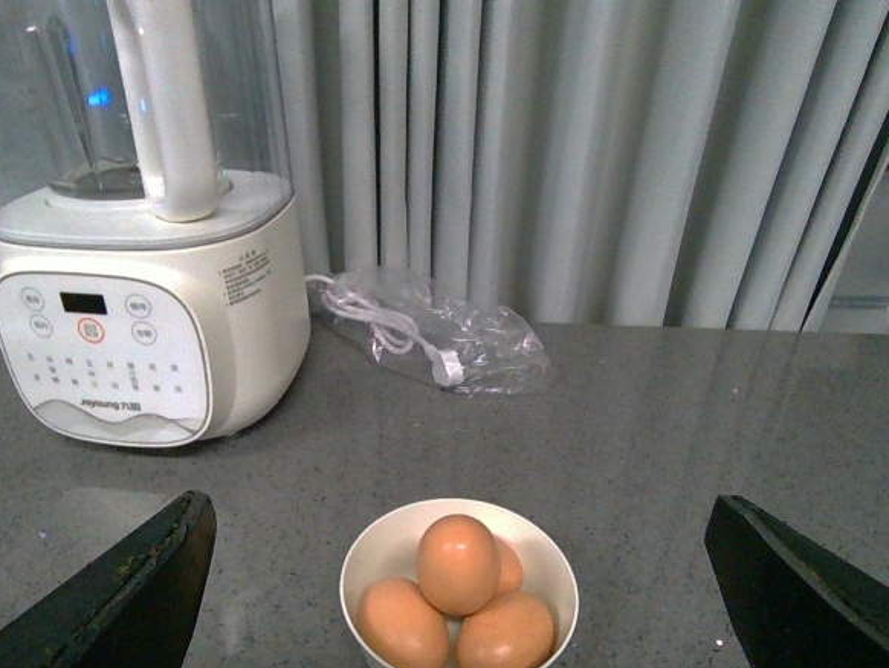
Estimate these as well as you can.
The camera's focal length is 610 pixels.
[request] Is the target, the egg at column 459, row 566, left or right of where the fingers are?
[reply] Right
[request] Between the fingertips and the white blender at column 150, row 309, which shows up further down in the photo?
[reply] The fingertips
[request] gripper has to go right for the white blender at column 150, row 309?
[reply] Nope
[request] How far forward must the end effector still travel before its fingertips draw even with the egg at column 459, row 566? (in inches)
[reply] Around 4.8 inches
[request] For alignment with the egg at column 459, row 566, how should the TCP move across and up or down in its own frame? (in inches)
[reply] 0.7 inches right; 5.8 inches down
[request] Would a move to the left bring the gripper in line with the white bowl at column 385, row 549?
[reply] Yep
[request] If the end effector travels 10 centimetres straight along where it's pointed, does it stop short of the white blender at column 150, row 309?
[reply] Yep
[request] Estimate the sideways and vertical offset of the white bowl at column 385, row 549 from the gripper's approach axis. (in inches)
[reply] 0.7 inches left; 7.3 inches down
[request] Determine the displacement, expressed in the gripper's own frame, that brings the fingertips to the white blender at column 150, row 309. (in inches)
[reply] 6.6 inches left; 3.3 inches down; 10.8 inches forward
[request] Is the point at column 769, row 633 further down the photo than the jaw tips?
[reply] Yep
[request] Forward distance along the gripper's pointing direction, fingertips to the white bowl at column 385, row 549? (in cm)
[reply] Around 17.0 centimetres
